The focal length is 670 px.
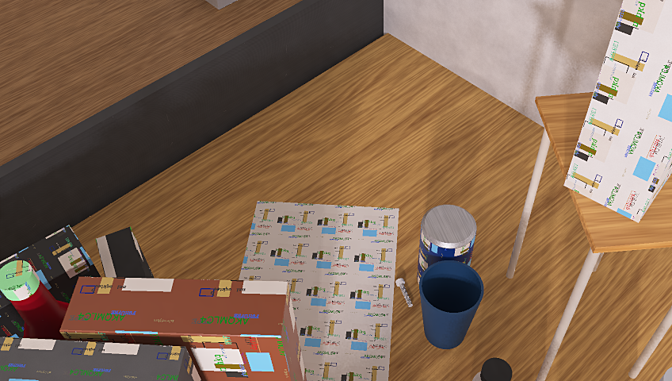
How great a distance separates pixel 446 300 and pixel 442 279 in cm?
4.2

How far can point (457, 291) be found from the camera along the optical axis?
82.1 cm

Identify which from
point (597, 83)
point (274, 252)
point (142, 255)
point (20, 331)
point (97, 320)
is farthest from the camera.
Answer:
point (274, 252)

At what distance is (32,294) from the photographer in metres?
0.573

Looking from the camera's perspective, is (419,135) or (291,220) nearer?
(291,220)

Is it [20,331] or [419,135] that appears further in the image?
[419,135]

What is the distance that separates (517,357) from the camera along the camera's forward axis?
81.7 centimetres

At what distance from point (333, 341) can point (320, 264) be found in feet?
0.386

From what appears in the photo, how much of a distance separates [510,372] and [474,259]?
0.259 metres

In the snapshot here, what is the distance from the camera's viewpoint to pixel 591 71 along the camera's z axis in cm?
93.6

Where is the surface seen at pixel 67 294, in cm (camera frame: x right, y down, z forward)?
(-28.5, 11.1, 71.3)

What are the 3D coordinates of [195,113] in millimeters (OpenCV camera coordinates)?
(-219, -119, 1044)

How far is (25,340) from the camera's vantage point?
21.59 inches

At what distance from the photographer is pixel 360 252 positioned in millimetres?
929

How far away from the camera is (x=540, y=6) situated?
94.2 centimetres

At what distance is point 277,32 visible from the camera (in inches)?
42.04

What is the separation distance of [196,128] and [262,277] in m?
0.291
